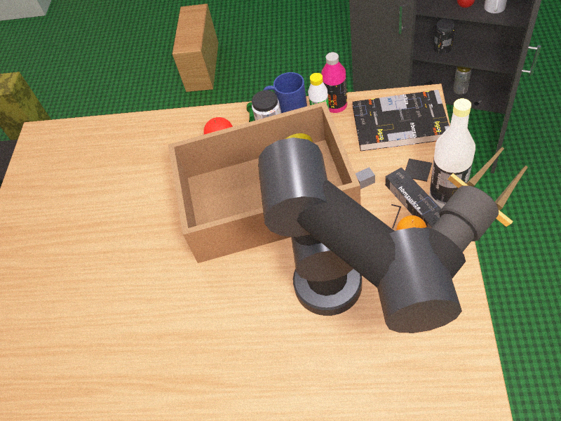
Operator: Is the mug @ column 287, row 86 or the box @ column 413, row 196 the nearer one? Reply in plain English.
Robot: Pretty sure it's the box.
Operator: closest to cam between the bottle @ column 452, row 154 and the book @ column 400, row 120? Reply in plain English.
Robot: Should be the bottle.
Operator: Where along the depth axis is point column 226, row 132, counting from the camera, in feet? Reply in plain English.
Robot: I'd say 4.3 feet.
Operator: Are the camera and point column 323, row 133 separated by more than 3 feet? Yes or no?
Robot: Yes
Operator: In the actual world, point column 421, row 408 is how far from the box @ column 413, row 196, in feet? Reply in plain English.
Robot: Around 1.5 feet.
